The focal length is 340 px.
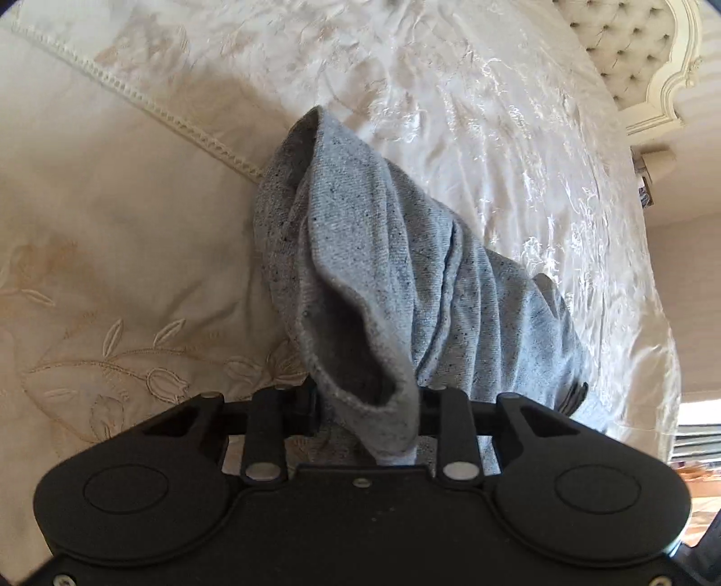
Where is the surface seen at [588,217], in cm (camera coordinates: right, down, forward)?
(44.2, -15.5, 54.7)

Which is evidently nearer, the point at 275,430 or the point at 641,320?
the point at 275,430

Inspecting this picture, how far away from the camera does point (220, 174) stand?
0.459 feet

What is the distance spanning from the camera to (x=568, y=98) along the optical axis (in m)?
0.735

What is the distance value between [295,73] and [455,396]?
20.4 centimetres

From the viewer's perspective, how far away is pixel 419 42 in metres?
0.277

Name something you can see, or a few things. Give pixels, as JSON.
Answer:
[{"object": "tufted headboard", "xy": [631, 49]}, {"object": "grey fabric", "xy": [360, 280]}]

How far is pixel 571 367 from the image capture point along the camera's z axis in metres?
0.300

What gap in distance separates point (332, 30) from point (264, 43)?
70 mm

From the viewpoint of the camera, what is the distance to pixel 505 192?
0.325 meters

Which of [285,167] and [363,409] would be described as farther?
[285,167]

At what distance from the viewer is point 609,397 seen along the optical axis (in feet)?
1.803

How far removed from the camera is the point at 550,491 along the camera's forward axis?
4.9 cm

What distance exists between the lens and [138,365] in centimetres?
11.6

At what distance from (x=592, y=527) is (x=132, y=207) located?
0.176m

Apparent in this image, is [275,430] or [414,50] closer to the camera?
[275,430]

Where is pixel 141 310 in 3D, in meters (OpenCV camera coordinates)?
(-0.092, 0.006, 0.117)
